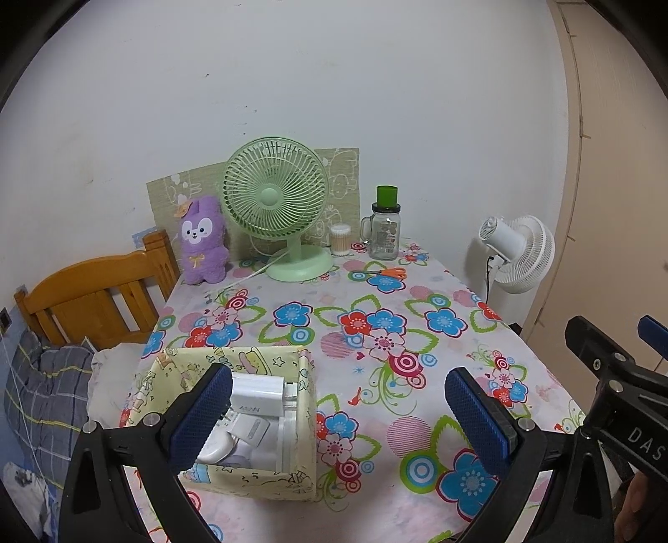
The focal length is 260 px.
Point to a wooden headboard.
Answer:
[92, 293]

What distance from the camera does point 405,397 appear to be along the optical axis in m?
0.321

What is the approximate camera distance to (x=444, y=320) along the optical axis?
448 mm

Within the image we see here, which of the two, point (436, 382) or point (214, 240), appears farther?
point (214, 240)

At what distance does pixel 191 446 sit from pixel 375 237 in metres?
0.621

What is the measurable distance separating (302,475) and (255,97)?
0.726 metres

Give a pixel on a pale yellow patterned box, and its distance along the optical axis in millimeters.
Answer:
[299, 422], 203 millimeters

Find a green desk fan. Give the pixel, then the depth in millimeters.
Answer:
[274, 201], 441 millimeters

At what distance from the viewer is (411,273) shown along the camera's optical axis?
59.5cm

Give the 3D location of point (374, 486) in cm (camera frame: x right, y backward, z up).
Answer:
(4.2, -22.1, -21.3)

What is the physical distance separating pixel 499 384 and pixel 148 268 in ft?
2.831

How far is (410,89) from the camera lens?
1.764 ft

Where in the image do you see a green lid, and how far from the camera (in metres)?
[387,196], 0.575 metres

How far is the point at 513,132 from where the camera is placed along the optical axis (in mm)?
647

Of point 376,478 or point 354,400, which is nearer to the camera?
point 376,478

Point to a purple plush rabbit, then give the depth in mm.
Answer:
(203,242), 556 mm

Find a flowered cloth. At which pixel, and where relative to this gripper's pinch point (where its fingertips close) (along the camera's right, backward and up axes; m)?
(376, 334), offset (0.067, -0.299, -0.037)

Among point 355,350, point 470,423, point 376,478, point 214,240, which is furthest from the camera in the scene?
point 214,240

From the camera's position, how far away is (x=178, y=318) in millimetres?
481

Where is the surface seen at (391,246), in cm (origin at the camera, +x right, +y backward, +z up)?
(14.0, -63.9, 11.7)

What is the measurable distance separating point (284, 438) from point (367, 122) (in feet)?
2.347

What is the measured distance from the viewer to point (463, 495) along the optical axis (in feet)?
0.631

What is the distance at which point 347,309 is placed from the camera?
0.493 meters
